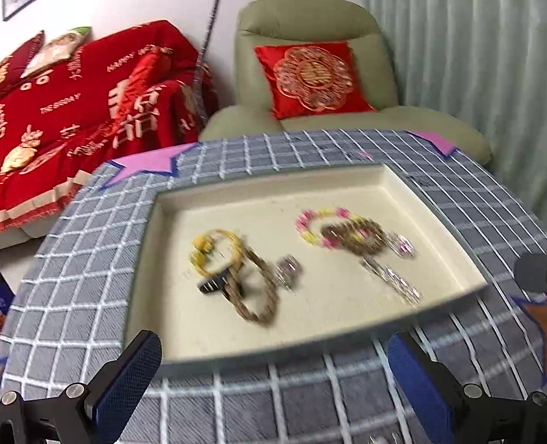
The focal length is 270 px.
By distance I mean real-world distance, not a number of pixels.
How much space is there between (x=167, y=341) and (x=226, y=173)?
258 millimetres

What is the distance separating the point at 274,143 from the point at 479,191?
14.24 inches

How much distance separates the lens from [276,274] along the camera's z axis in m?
0.228

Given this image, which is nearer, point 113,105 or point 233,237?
point 233,237

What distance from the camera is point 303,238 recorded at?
0.265 m

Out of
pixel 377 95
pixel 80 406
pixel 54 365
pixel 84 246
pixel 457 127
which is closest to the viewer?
pixel 80 406

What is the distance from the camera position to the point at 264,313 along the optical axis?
0.647 feet

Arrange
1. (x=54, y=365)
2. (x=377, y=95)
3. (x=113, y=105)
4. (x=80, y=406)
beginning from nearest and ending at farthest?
(x=80, y=406) < (x=54, y=365) < (x=377, y=95) < (x=113, y=105)

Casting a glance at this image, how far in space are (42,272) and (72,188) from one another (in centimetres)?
77.7

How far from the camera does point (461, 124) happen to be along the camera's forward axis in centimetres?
77.5

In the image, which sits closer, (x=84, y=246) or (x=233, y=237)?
(x=233, y=237)

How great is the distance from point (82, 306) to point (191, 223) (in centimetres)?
15.1

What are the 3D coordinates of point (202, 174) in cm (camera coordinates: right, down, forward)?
(-10.4, -7.3, 39.2)

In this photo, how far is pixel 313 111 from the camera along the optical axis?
3.156 feet

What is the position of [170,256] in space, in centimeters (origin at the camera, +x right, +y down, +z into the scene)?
(-10.2, 3.3, 25.6)

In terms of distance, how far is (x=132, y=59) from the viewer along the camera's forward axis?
1.138m

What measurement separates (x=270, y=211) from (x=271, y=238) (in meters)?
0.047

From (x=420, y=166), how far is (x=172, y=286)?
40.6 centimetres

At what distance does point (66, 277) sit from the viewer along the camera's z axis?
0.240 metres

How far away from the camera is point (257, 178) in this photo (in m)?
0.313

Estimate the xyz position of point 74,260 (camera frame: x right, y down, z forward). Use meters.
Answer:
(-0.239, 0.038, 0.262)

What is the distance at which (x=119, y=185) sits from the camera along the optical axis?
1.301 feet

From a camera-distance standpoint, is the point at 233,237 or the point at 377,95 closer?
the point at 233,237
